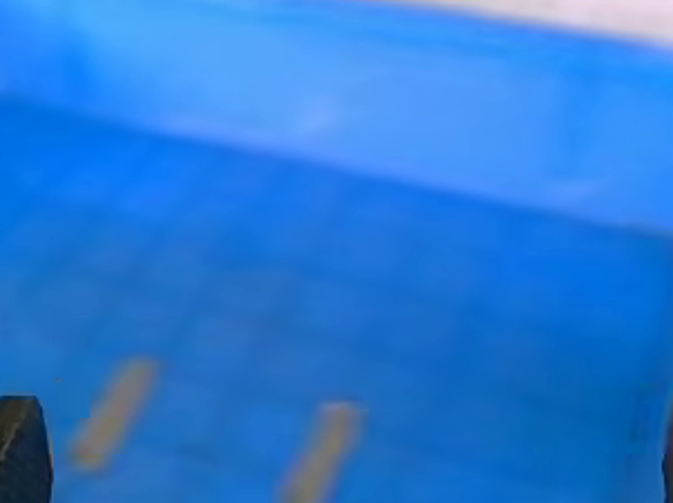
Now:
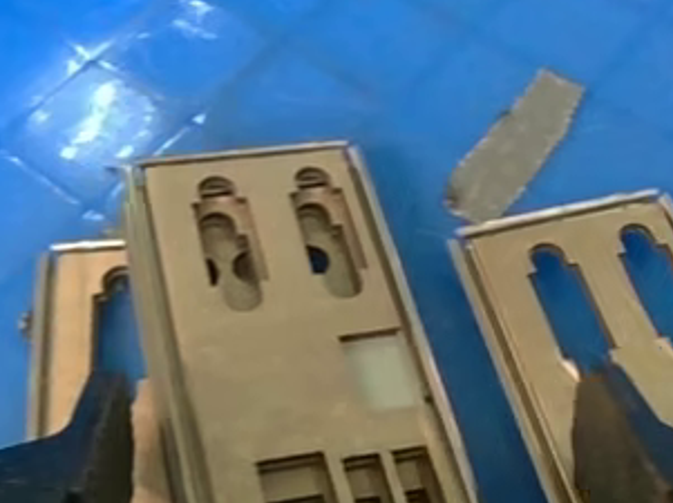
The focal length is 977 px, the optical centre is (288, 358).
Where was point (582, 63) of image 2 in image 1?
[143, 311]
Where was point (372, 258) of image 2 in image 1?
hidden
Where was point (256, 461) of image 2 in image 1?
out of view
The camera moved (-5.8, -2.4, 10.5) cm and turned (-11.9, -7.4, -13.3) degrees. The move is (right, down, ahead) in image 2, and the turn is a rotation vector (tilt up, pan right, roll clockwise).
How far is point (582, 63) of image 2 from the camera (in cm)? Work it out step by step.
In image 1: (143, 311)
Lens distortion: small
Without the rotation = (143, 311) rotated by (11.9, 7.4, 13.3) degrees = (306, 87)
Disparity in x = 306 − 582 = -276 px
Pixels from centre = 306 − 288 = 18 px
Depth = (focal length × move right − pixels from centre × move ahead) / disparity = (977 × (-5.8) − 18 × 10.5) / (-276) = (-5666.6 − 189) / (-276) = -5855.6 / (-276) = 21.2 cm
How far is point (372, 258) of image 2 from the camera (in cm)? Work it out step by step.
In image 1: hidden, so can't triangulate
Depth by eye ≈ 17.7 cm
